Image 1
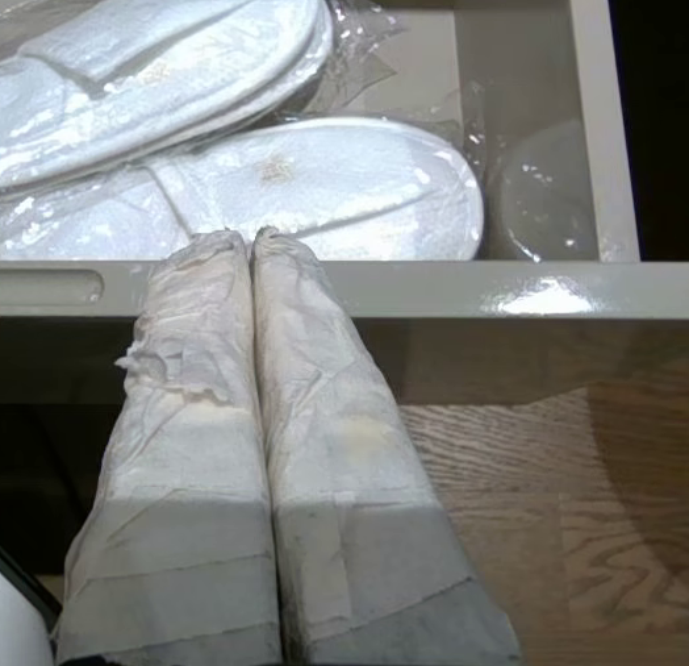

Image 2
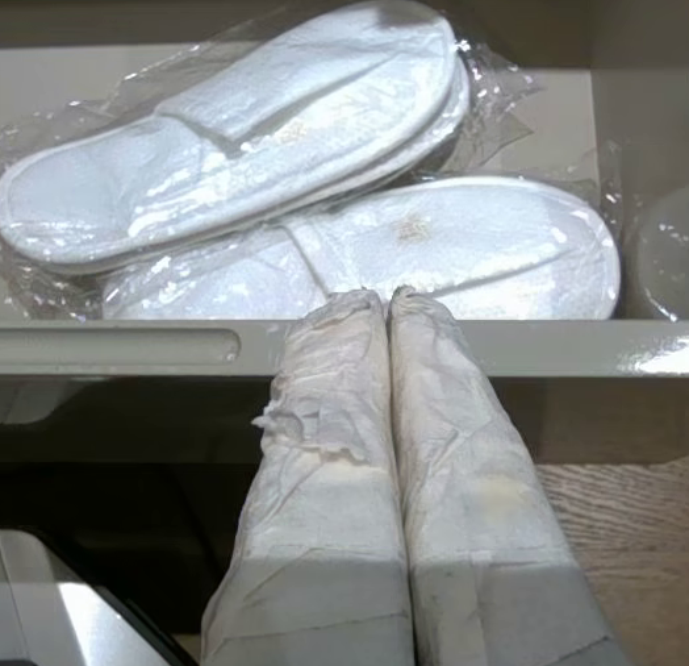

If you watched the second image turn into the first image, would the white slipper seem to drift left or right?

left

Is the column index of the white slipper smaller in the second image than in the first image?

no

